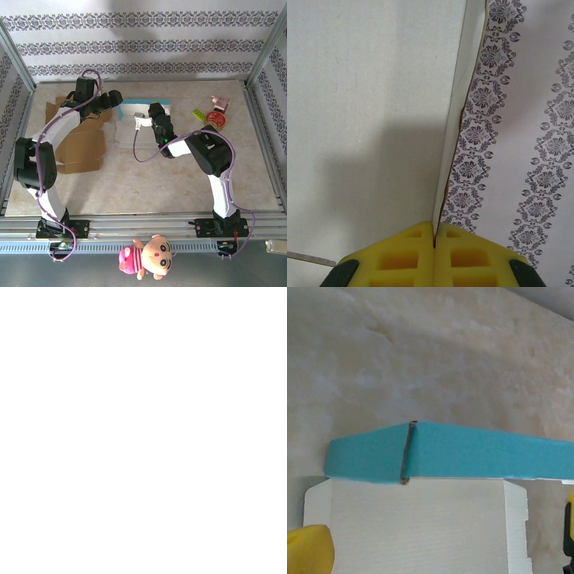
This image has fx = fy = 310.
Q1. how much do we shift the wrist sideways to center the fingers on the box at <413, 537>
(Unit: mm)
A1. 38 mm to the left.

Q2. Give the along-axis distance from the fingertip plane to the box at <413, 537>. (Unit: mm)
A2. About 137 mm.

